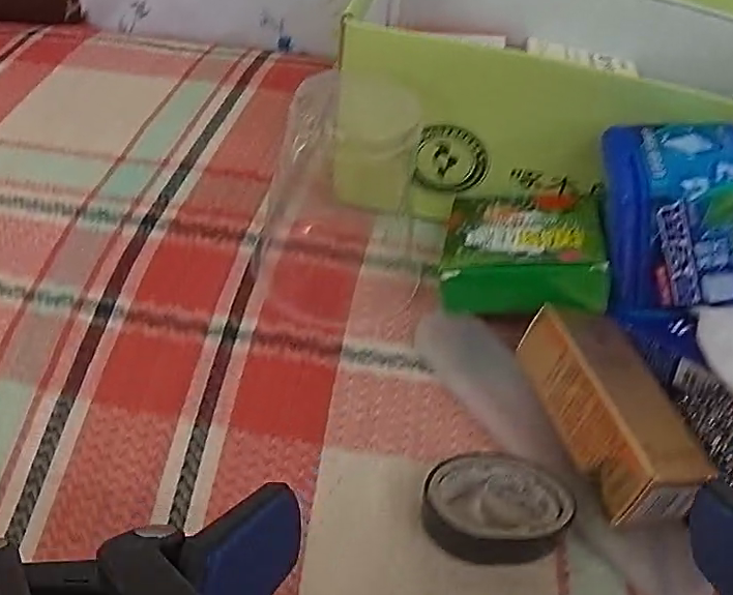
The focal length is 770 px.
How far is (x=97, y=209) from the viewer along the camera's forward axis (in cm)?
31.9

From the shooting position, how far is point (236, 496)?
0.23 metres

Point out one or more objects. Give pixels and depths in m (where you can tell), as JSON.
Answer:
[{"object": "green packet", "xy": [523, 254], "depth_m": 0.274}, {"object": "dark tape roll", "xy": [498, 505], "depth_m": 0.220}, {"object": "checked tablecloth", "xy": [17, 349], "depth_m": 0.264}, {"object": "lime green box", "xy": [640, 94], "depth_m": 0.270}, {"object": "clear cup", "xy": [353, 144]}, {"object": "orange carton", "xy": [609, 413], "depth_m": 0.223}]

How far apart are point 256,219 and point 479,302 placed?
105mm

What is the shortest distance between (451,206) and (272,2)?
0.20 m

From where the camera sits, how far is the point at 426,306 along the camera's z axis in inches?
11.70

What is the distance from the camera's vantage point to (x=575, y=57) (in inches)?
16.26

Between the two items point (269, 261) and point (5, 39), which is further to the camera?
point (5, 39)

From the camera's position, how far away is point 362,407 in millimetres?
263

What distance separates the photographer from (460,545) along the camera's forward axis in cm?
21.9

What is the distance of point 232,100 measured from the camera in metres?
0.39

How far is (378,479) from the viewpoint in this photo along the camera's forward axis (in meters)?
0.24

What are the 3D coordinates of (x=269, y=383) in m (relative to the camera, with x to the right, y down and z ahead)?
(-0.034, 0.030, 0.266)

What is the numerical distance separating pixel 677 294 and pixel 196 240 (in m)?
0.19

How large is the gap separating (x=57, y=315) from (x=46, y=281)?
0.73 inches

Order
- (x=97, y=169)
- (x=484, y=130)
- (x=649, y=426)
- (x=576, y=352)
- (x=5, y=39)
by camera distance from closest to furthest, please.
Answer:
(x=649, y=426) < (x=576, y=352) < (x=484, y=130) < (x=97, y=169) < (x=5, y=39)

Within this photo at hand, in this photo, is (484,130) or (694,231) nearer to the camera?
(694,231)

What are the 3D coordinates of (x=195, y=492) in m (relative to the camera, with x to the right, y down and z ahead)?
(-0.055, 0.061, 0.234)
